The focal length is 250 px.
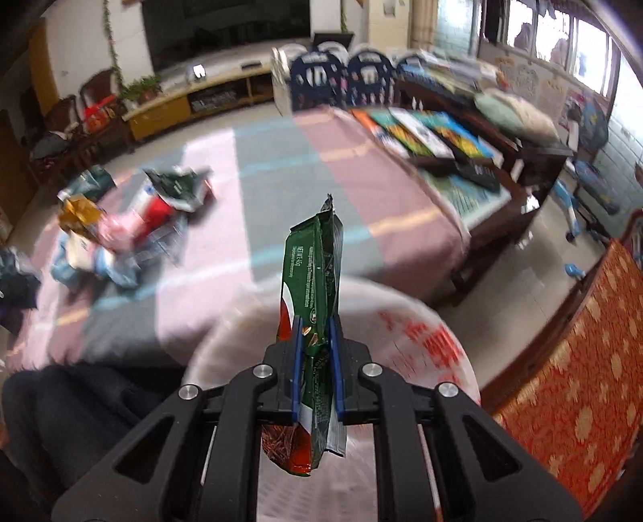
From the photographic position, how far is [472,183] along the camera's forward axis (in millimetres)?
403

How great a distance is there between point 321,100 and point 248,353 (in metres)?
1.674

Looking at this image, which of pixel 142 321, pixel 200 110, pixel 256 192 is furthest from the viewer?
pixel 200 110

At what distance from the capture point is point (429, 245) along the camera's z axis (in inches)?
12.00

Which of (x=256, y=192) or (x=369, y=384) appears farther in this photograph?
(x=256, y=192)

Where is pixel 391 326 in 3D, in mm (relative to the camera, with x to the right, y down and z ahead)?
(83, 74, 265)

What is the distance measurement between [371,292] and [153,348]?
0.867 feet

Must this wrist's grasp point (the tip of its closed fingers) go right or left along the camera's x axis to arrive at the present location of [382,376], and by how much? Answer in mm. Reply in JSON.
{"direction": "right", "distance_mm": 20}

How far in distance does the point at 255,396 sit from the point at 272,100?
2657 mm

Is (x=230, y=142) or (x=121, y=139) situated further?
(x=121, y=139)

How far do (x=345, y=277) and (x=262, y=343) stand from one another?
120 mm

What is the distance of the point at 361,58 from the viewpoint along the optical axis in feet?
3.975

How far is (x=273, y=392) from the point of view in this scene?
0.231ft

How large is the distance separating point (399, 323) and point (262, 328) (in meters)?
0.147

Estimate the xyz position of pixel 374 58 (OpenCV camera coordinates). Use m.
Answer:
(0.382, -1.369, 1.227)

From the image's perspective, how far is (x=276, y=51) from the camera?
4.572 ft

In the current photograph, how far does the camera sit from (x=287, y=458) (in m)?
0.082

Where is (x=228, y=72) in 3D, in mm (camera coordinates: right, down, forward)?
(-886, -1863, 1805)

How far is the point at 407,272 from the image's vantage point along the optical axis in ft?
0.989

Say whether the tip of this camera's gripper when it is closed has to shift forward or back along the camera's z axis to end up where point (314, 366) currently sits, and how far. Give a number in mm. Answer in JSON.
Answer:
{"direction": "back", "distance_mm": 25}

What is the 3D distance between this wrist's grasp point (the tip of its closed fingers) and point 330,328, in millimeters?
24

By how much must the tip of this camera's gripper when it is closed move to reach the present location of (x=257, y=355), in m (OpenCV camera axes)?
(-0.069, 0.069, 0.129)

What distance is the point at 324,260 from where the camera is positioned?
0.438 feet

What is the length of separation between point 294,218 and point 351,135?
11.15 inches

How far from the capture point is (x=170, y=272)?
0.291 m

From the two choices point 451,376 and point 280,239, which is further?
point 280,239

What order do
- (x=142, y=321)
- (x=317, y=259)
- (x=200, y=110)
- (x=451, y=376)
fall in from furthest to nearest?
(x=200, y=110) > (x=142, y=321) > (x=451, y=376) > (x=317, y=259)
